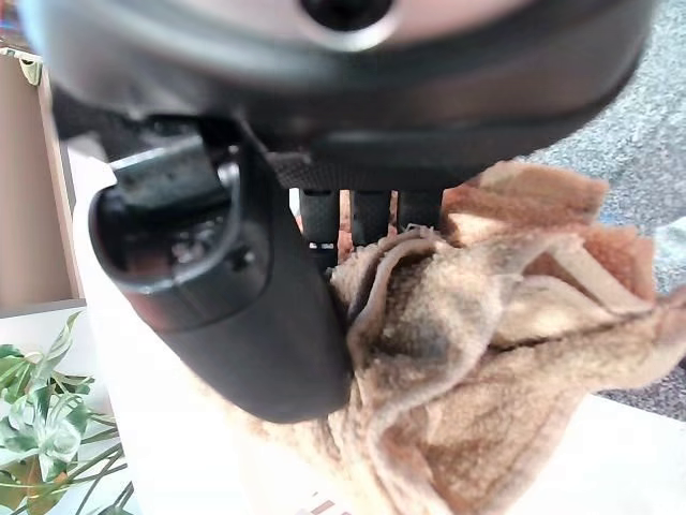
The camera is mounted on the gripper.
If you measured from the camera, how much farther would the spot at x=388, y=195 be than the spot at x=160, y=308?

4.2 centimeters

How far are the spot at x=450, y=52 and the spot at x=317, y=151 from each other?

2.6 centimeters

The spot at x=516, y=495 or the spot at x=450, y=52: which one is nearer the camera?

the spot at x=450, y=52

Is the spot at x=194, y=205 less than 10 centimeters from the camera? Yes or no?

yes

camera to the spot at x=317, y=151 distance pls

6.0 centimeters

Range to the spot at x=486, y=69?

4.5 centimeters

